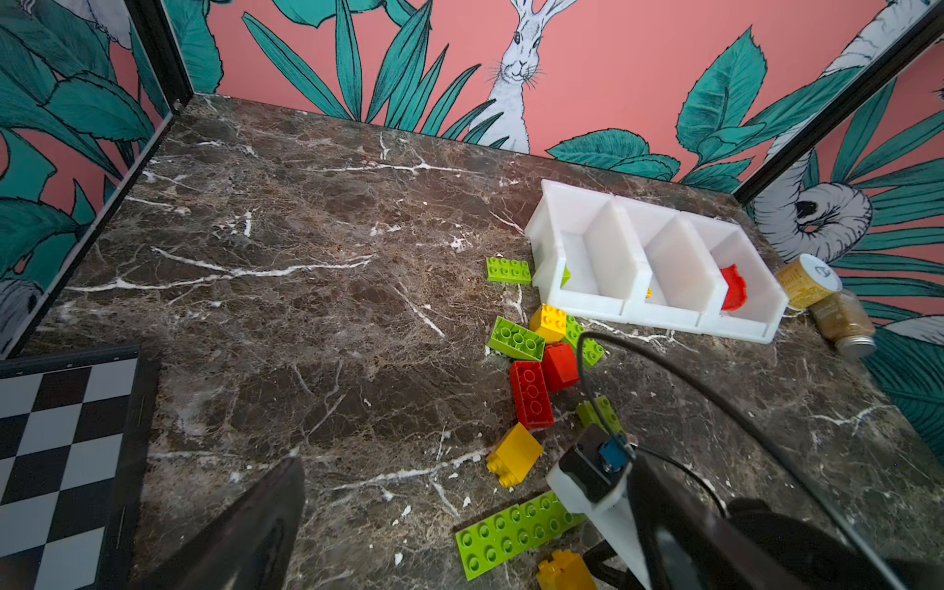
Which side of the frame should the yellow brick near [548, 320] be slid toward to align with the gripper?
left
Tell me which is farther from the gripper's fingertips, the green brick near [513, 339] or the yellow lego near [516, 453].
the green brick
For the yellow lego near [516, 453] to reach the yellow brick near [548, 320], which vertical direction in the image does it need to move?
up
